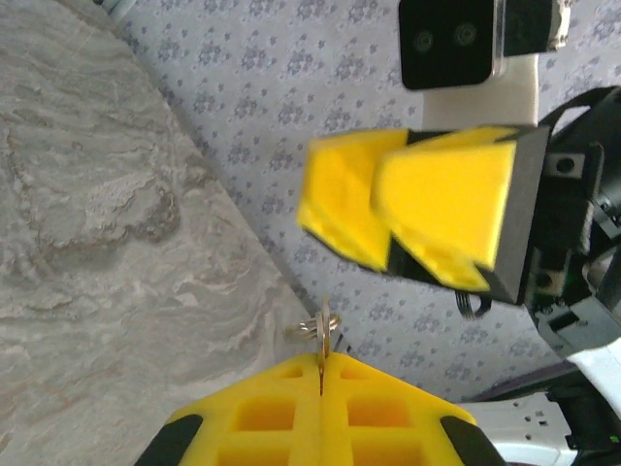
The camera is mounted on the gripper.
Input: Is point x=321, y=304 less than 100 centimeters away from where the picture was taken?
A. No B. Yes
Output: B. Yes
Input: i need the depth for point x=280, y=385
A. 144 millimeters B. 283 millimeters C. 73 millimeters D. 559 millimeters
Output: C. 73 millimeters
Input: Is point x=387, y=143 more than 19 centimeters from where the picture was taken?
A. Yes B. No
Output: B. No
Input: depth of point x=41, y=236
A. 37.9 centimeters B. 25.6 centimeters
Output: A. 37.9 centimeters
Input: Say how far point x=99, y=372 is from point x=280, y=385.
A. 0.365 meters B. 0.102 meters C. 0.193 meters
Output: A. 0.365 meters
